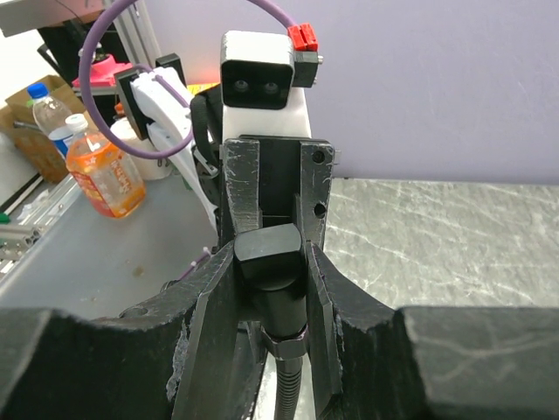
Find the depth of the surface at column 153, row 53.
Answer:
0.643 meters
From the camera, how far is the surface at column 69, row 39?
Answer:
1.167 meters
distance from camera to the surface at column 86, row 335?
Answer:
0.040 meters
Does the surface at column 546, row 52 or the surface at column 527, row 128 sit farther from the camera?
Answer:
The surface at column 527, row 128
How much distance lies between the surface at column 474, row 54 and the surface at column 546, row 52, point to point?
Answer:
0.099 meters
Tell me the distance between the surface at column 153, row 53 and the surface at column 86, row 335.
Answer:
0.713 meters
